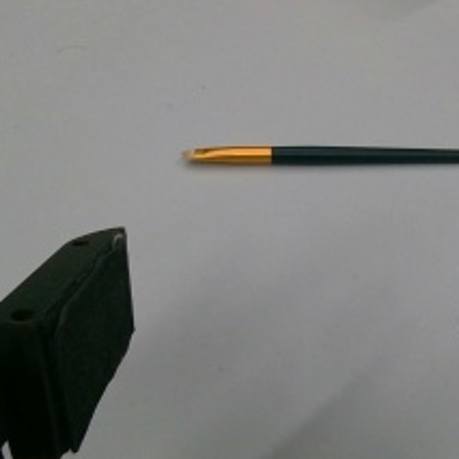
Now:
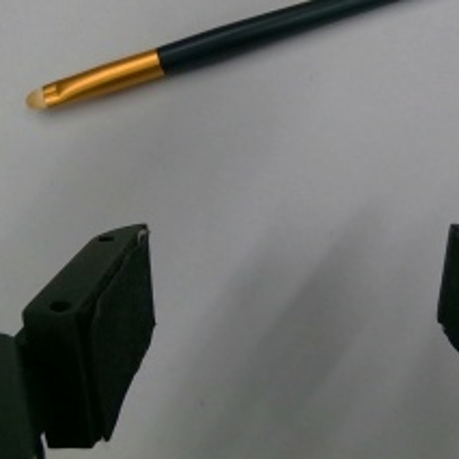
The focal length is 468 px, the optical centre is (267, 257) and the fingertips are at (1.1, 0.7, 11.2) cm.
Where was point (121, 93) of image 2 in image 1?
[240, 166]
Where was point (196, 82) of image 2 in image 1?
[288, 172]
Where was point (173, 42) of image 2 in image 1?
[284, 146]
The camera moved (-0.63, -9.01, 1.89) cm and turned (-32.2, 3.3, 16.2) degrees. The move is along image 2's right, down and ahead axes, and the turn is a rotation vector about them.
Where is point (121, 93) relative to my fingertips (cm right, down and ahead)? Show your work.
Match in image 1: (240, 166)
Lens distortion: small
Corrected for the turn = (240, 166) rotated by (32.2, -3.3, -16.2) degrees = (119, -158)
Parallax in y = -158 - 93 = -251 px
Pixels from centre = -158 - 257 = -415 px
Depth = (focal length * move down - pixels from centre * move ahead) / parallax = (468 * (-9.01) - (-415) * 1.89) / (-251) = (-4216.68 - (-784.35)) / (-251) = -3432.33 / (-251) = 13.7 cm
Right of the camera = (x - centre x) * depth / focal length = (121 - 267) * 13.7 / 468 = -4.3 cm
Down from the camera = (y - centre y) * depth / focal length = (93 - 257) * 13.7 / 468 = -4.8 cm
Offset = (right, down, depth) - fingertips = (-4.3, -4.8, 13.7) - (1.1, 0.7, 11.2) = (-5.4, -5.5, 2.5) cm
If I closed now, would that point be between the fingertips? no
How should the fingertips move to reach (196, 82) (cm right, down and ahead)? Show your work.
Match in image 1: (288, 172)
Lens distortion: small
Corrected for the turn = (288, 172) rotated by (32.2, -3.3, -16.2) degrees = (184, -167)
Parallax in y = -167 - 82 = -249 px
Pixels from centre = -167 - 257 = -424 px
Depth = (focal length * move down - pixels from centre * move ahead) / parallax = (468 * (-9.01) - (-424) * 1.89) / (-249) = (-4216.68 - (-801.36)) / (-249) = -3415.32 / (-249) = 13.7 cm
Right of the camera = (x - centre x) * depth / focal length = (196 - 267) * 13.7 / 468 = -2.1 cm
Down from the camera = (y - centre y) * depth / focal length = (82 - 257) * 13.7 / 468 = -5.1 cm
Offset = (right, down, depth) - fingertips = (-2.1, -5.1, 13.7) - (1.1, 0.7, 11.2) = (-3.2, -5.8, 2.5) cm
If I closed now, would that point be between the fingertips? no
